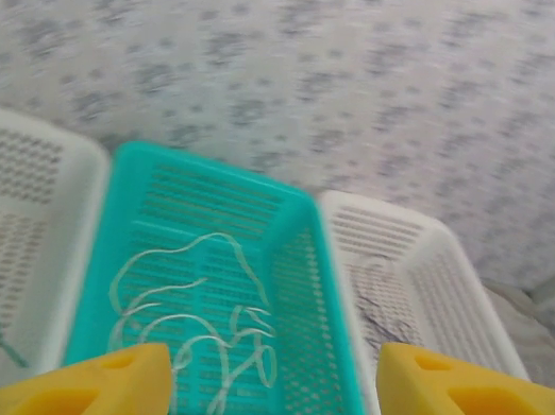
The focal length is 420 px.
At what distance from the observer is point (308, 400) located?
0.427 m

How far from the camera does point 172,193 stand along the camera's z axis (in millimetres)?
516

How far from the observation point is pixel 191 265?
0.523m

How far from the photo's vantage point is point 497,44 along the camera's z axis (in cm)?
48.2

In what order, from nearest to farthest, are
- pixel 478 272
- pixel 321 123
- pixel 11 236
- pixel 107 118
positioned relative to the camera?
pixel 11 236, pixel 107 118, pixel 321 123, pixel 478 272

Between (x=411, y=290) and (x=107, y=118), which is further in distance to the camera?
(x=411, y=290)

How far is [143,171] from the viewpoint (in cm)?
48.5

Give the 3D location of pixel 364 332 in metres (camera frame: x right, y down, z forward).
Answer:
(0.121, 0.175, 0.584)

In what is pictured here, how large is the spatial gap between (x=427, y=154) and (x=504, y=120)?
10.6cm

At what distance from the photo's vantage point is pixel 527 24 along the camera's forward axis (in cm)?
46.9

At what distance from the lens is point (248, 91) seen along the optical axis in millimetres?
494

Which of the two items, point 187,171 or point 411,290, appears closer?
point 187,171

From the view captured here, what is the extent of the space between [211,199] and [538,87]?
440 millimetres

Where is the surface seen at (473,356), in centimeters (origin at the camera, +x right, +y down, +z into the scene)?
(27.1, 20.6, 57.8)

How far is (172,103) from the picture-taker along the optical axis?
19.42 inches

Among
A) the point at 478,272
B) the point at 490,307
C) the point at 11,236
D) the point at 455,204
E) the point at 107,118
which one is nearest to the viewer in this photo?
the point at 11,236

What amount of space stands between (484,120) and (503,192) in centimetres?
17.3

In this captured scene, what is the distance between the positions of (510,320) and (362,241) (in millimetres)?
374

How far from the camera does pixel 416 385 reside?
0.234ft

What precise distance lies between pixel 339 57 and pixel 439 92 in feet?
0.470

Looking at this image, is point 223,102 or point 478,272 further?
point 478,272

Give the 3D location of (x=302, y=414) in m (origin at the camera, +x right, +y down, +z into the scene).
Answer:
(0.026, 0.214, 0.427)

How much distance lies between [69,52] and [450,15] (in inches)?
16.12
